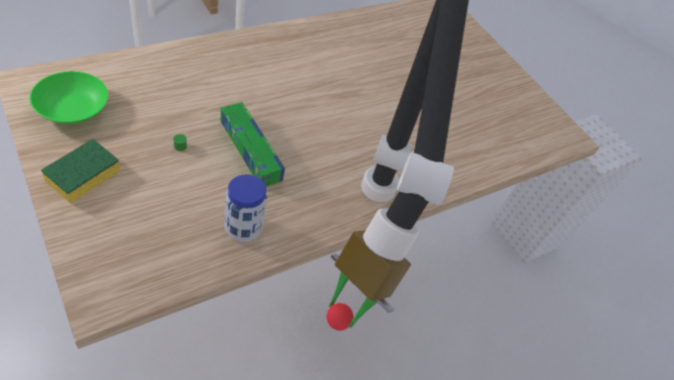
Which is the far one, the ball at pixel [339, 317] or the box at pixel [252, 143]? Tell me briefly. I think the box.
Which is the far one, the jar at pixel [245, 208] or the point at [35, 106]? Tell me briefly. I think the point at [35, 106].
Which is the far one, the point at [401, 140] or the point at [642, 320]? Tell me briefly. I think the point at [642, 320].
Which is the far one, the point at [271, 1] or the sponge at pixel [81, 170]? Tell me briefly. I think the point at [271, 1].
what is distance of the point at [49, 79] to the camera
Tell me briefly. 112.7cm.
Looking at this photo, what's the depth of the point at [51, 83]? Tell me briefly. Close to 113.1cm.
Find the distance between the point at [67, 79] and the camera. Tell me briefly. It's roughly 114.6cm from the lens.
